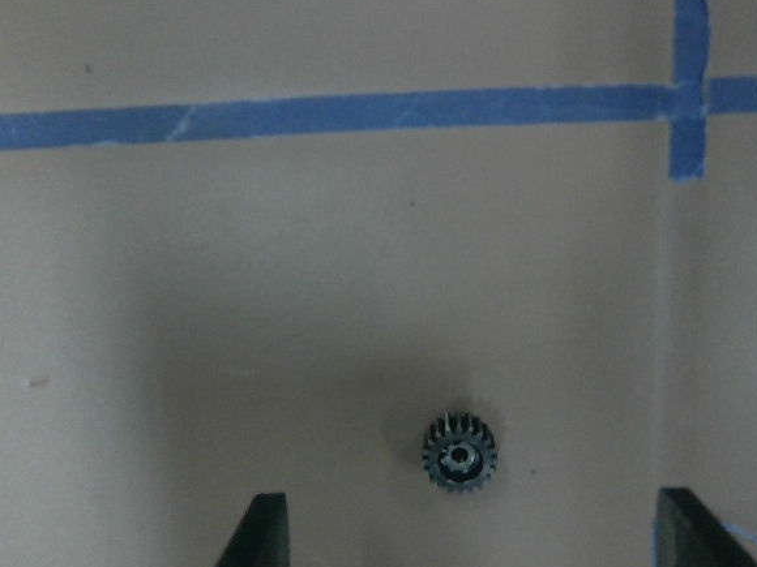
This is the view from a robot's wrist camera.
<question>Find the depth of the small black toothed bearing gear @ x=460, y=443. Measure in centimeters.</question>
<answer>Approx. 17.8 centimeters.</answer>
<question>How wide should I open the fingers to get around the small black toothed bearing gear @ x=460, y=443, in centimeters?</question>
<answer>Approx. 2.2 centimeters.</answer>
